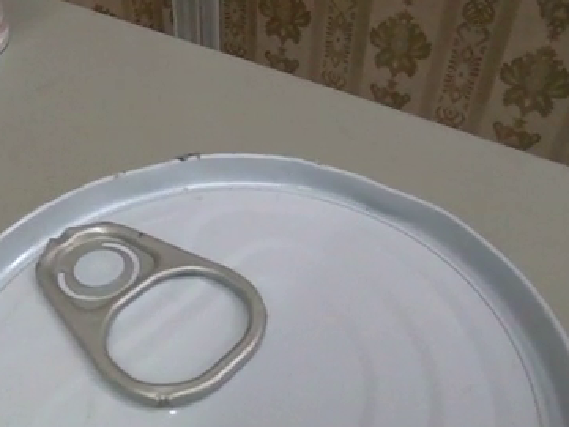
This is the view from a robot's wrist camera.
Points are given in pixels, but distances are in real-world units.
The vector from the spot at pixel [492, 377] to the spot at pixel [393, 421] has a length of 1.4 cm.
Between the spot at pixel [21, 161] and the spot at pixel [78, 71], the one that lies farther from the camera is the spot at pixel [78, 71].
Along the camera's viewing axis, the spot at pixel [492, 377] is 7.5 cm out.
